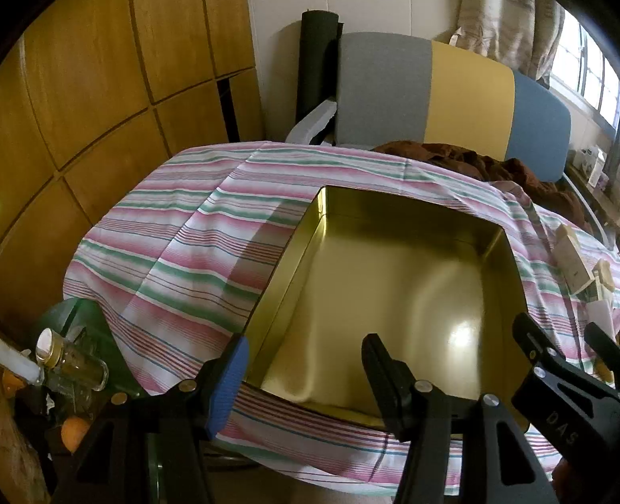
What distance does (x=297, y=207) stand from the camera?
0.379 meters

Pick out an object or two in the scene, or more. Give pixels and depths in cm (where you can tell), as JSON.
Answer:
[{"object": "empty gold tin", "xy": [390, 289], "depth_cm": 27.0}, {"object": "gold cap", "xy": [54, 352]}, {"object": "orange", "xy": [73, 431]}]

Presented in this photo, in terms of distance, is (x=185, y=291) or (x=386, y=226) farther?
(x=386, y=226)

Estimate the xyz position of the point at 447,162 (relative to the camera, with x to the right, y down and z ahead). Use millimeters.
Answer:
(404, -271, 606)

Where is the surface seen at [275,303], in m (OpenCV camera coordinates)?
(-0.036, 0.053, 0.246)

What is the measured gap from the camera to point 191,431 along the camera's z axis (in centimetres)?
5.0

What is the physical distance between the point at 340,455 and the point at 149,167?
865mm

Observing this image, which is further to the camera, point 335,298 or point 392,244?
point 392,244

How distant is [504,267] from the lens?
0.797 feet

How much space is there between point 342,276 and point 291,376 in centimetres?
13.0

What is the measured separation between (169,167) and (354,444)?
68.2 centimetres

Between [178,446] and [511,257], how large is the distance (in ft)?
1.135

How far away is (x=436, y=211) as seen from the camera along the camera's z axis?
0.986ft

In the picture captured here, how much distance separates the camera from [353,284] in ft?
0.912

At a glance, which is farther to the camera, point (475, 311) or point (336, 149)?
point (336, 149)

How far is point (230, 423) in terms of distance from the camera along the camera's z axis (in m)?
0.179

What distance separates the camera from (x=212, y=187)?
44.0 centimetres

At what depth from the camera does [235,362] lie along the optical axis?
9.0 centimetres
